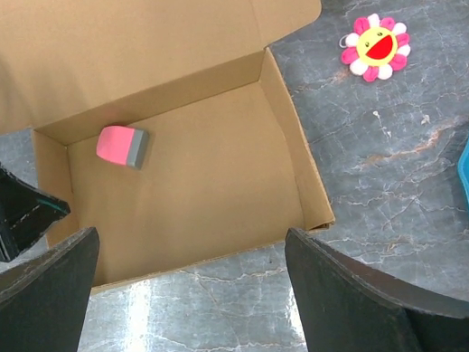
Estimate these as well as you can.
<question>Which way does the flower toy travel if it's shoved outward, away from the photo's middle, right or left?
[A] left
[B] right</question>
<answer>[B]</answer>
<question>Poking the flower toy so it moves away from the image's vertical centre line: left or right side?
[A] left
[B] right</question>
<answer>[A]</answer>
